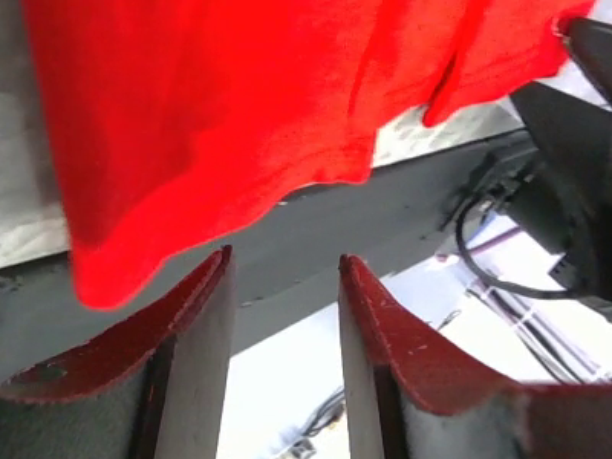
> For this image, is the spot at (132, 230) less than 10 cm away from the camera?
nope
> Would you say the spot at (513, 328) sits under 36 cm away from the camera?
nope
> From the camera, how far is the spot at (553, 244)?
I'd say 43.8 cm.
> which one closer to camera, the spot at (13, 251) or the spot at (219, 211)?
I'd say the spot at (13, 251).
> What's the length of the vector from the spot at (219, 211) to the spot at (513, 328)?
They're about 69.4 cm apart.
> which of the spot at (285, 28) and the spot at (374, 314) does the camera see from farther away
That's the spot at (285, 28).
